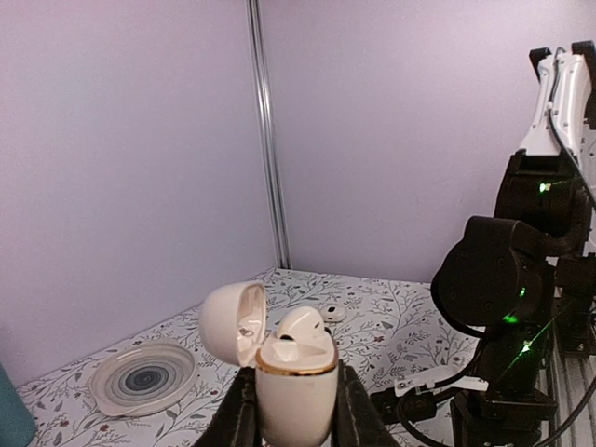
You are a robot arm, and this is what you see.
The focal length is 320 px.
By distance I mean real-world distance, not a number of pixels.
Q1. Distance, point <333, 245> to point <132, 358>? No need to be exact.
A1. 60 cm

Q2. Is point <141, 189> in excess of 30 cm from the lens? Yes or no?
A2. yes

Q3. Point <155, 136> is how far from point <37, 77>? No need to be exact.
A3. 30 cm

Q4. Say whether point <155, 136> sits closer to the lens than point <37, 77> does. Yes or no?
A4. no

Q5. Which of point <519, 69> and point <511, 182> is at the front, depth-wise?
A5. point <511, 182>

